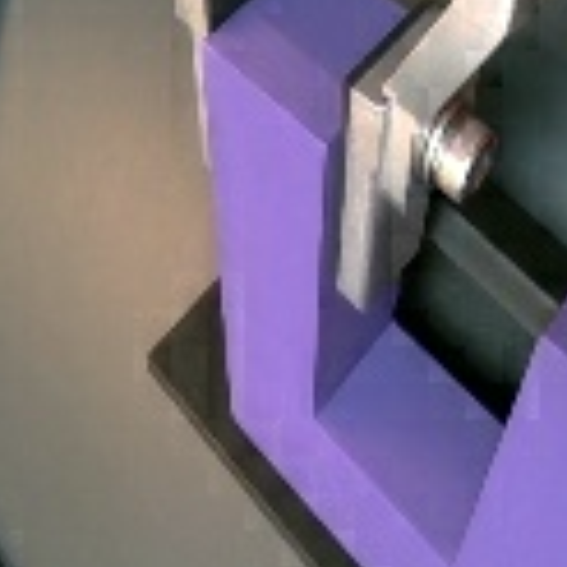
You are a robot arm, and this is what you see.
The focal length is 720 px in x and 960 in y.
The range offset of pixel (x=195, y=117) beyond pixel (x=237, y=154) is 109mm.
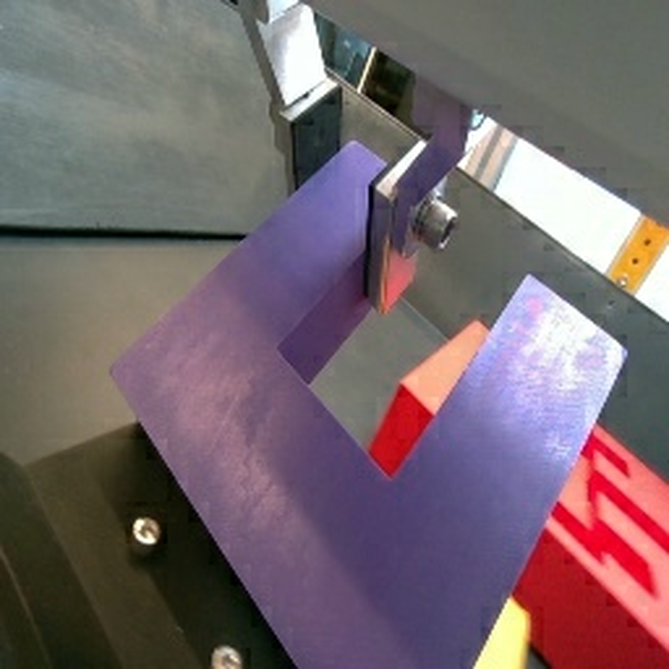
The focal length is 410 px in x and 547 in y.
The range offset of pixel (x=521, y=220) beyond pixel (x=286, y=215) is 318mm.
